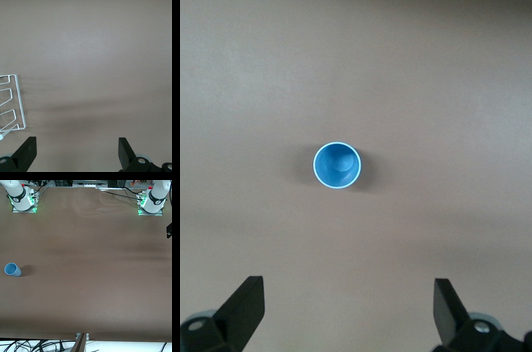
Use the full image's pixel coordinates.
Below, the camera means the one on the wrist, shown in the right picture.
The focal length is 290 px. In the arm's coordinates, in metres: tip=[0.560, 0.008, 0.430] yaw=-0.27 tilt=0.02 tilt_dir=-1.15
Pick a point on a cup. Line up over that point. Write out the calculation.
Cup: pixel (336, 165)
Spot straight below the gripper: (360, 180)
Error right in the picture ≈ -0.047 m
Error up in the picture ≈ 0.033 m
Picture right, in the arm's axes = (cos(yaw), sin(yaw)) = (cos(-0.27), sin(-0.27)) = (0.964, -0.267)
Picture up, in the arm's axes = (-sin(yaw), cos(yaw)) = (0.267, 0.964)
Move = error right · picture right + error up · picture up = -0.047 · (0.964, -0.267) + 0.033 · (0.267, 0.964) = (-0.036, 0.044) m
New position = tip + move = (0.560, 0.008) + (-0.036, 0.044) = (0.524, 0.052) m
Distance to move = √((-0.036)² + 0.044²) = 0.057 m
Lined up before moving (within 0.02 m)? 0.057 ≥ 0.02, so no
